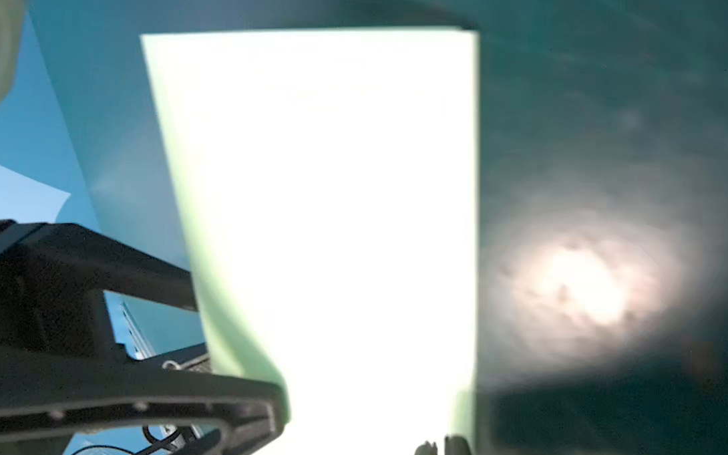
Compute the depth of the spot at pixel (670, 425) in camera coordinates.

0.057 m.

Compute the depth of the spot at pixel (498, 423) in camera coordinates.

0.087 m.

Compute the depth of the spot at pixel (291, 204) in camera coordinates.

0.104 m.

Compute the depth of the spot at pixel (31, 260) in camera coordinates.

0.148 m.

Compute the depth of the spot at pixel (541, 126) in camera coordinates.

0.060 m.

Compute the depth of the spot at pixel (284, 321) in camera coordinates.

0.124 m.

